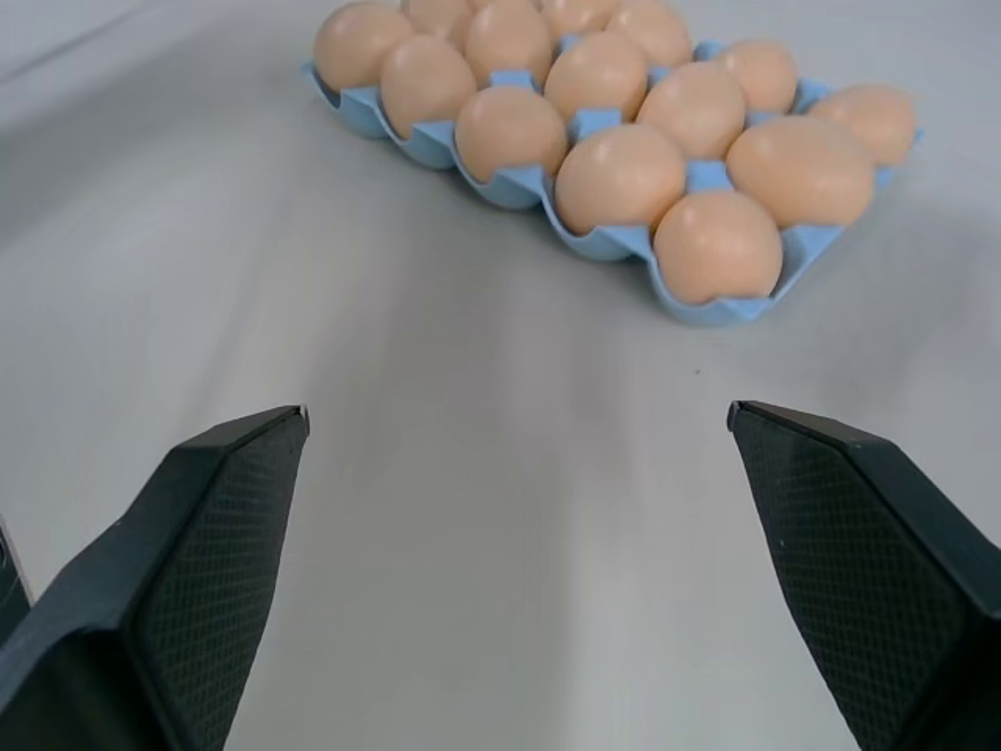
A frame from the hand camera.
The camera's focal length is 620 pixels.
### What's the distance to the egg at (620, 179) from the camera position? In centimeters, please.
Roughly 20.4 centimeters from the viewpoint.

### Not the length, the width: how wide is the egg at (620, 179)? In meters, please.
Something like 0.044 meters.

